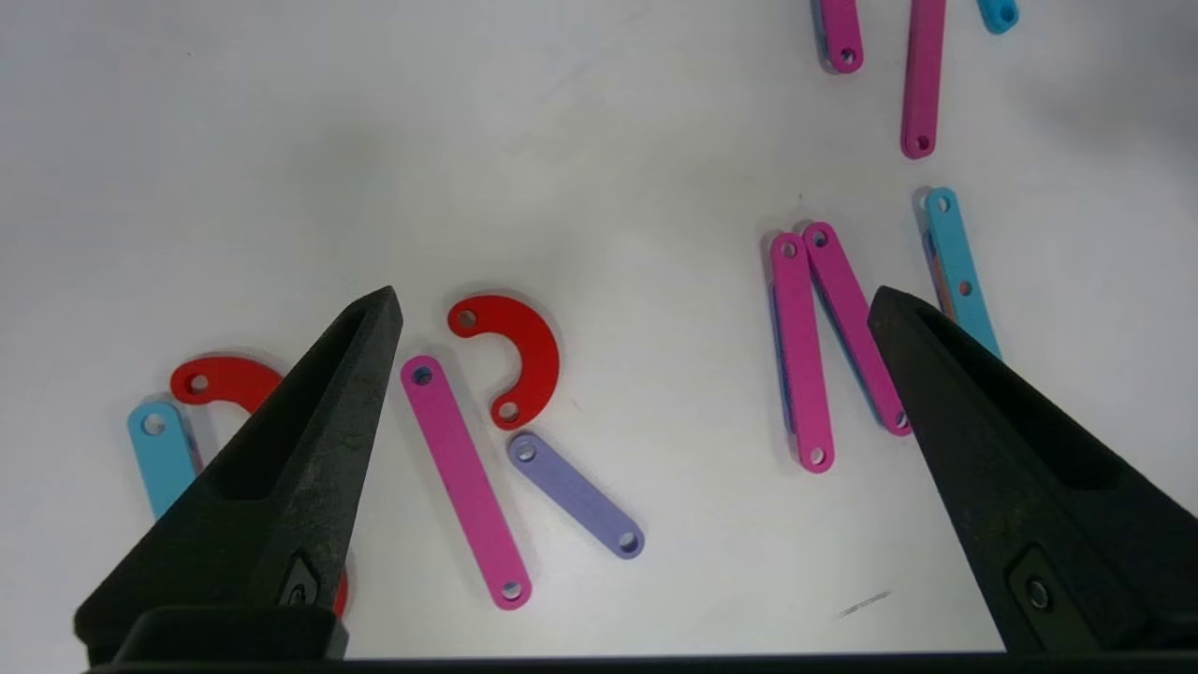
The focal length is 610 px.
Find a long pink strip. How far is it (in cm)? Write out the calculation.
Location: (788, 256)
Opposite edges: (784, 233), (817, 472)
Size in pixels = √((817 - 784)² + (472 - 233)²) = 241 px
True size ≈ 13.0 cm
Depth = focal length × true size / size in pixels = 610 × 13.0 / 241 = 32.9 cm
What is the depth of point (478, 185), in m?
0.306
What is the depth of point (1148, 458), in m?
0.380
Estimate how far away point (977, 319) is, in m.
0.347
